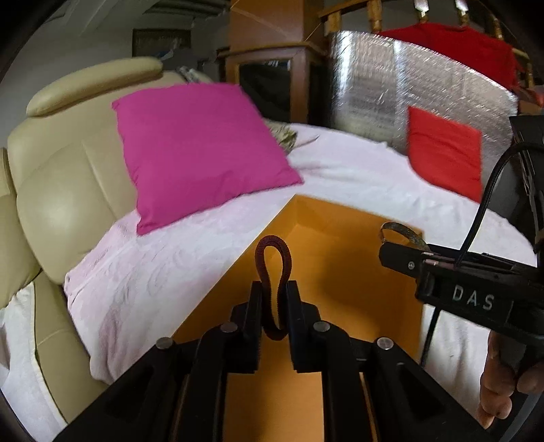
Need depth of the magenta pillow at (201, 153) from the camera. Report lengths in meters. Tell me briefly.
Along the camera's viewing axis, the magenta pillow at (201, 153) is 0.371 m out.
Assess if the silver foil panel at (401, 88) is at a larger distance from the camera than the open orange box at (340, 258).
yes
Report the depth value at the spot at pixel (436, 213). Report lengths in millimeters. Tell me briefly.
The spot at pixel (436, 213) lies at roughly 398 mm from the camera.
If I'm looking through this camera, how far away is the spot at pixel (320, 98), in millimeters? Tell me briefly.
The spot at pixel (320, 98) lies at roughly 856 mm from the camera.
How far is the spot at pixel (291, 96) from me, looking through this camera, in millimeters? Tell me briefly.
The camera is separated from the spot at pixel (291, 96) by 761 mm.
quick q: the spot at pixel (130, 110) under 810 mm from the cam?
yes
